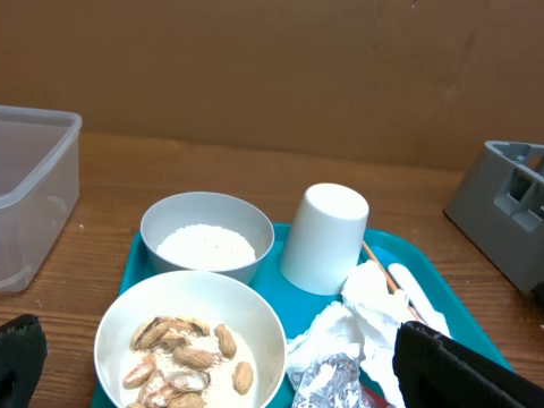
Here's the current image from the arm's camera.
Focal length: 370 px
**Measuring in pixels up from the bottom edge of the photo, is the matte cylindrical cup @ <324, 241> at a greater height than the crinkled foil wrapper @ <326, 384>?**
yes

**Suppose the gripper grabbed at its current spot and missed the crinkled foil wrapper @ <326, 384>; from the camera's view, was the crinkled foil wrapper @ <326, 384> to the left or right of the miss?**
right

